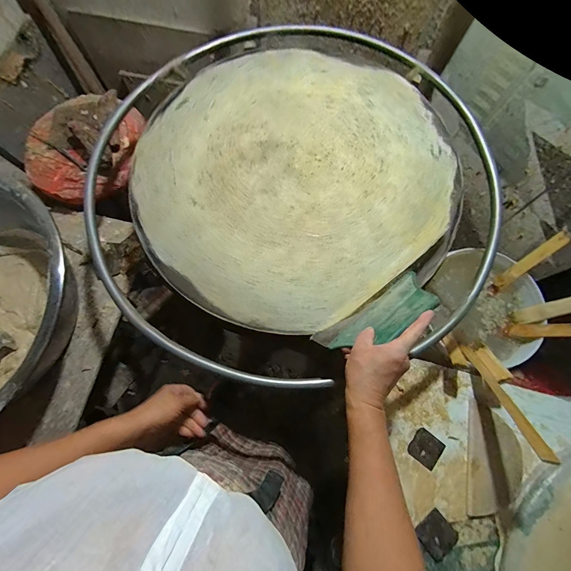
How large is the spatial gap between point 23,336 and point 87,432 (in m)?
0.467

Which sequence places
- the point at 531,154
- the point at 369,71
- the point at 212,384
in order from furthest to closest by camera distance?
the point at 212,384 → the point at 531,154 → the point at 369,71

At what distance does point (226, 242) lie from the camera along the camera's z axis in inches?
21.35

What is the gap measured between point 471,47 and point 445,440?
0.921 metres

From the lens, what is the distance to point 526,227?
808mm

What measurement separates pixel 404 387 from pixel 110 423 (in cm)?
55.4

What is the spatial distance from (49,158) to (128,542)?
2.938 feet

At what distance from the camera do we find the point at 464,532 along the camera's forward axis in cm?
57.4

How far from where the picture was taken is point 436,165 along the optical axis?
59.2cm

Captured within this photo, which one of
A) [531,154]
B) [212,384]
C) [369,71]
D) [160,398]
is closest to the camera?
[160,398]

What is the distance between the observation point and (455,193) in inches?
22.65

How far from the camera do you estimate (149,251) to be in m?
0.543

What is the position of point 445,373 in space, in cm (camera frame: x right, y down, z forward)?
(35.9, 19.8, 66.9)

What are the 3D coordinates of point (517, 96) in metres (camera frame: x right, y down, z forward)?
(0.538, -0.437, 0.690)

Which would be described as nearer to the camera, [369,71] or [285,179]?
[285,179]

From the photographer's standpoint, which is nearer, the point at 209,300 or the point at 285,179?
the point at 209,300

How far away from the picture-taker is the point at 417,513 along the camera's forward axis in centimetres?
58.4

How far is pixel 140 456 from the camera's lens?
27.2 centimetres

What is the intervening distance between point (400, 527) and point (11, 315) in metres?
0.894

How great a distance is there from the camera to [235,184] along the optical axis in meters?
0.577

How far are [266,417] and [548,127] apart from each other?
1.302 meters

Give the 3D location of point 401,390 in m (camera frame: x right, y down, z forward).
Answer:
(0.251, 0.227, 0.645)

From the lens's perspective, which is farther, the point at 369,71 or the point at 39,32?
the point at 39,32
